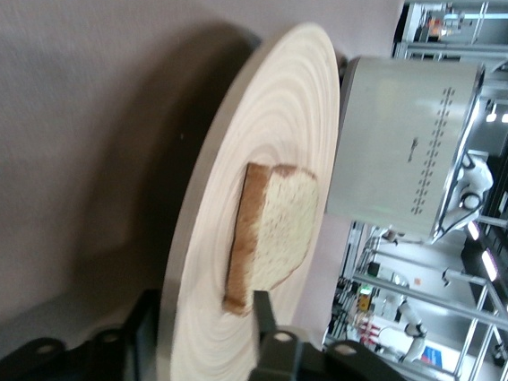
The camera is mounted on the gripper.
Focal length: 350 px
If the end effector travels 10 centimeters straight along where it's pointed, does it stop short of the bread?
No
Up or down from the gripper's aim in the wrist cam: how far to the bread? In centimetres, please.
up: 5.1
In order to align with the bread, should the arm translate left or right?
right
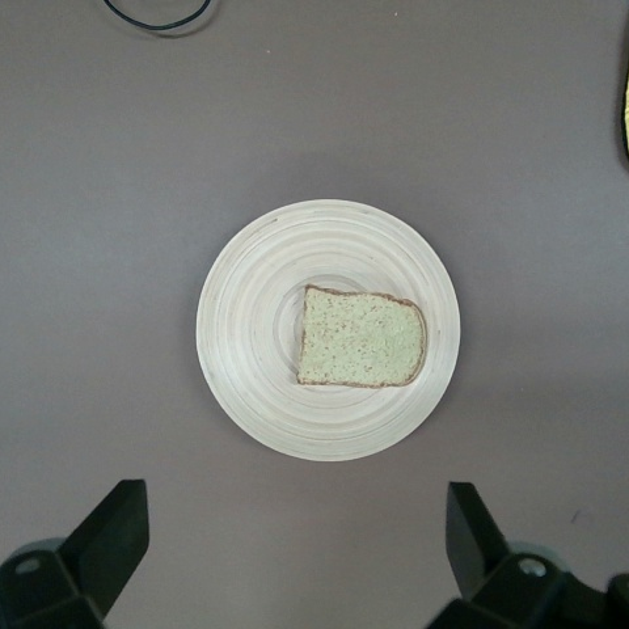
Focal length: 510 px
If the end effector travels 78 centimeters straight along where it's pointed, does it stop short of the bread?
No
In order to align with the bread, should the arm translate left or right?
right
